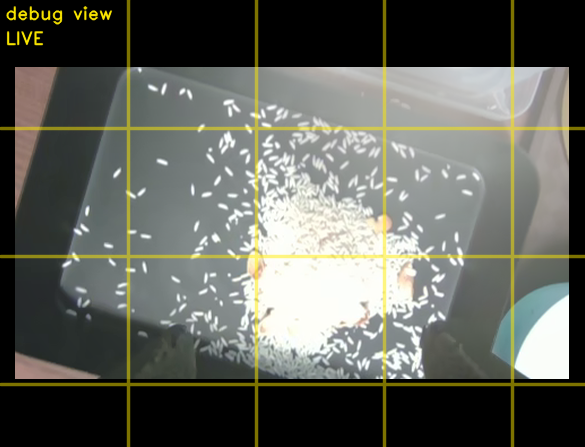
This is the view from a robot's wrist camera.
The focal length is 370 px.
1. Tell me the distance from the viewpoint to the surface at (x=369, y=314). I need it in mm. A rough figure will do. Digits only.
240
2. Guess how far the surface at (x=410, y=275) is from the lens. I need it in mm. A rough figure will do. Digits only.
237
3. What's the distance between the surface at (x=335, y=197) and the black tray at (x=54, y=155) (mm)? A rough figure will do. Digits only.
166
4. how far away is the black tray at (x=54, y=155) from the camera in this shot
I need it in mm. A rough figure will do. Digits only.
209
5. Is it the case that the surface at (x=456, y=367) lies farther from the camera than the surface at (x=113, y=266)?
no
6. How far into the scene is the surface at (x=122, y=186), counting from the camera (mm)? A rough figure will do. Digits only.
238
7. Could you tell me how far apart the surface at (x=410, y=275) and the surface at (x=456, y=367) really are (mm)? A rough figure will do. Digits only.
174
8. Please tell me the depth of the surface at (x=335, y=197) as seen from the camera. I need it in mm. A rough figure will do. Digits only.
237
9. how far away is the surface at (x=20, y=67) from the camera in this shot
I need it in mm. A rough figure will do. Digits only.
238
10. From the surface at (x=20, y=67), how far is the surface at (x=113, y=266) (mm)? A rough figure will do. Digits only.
142
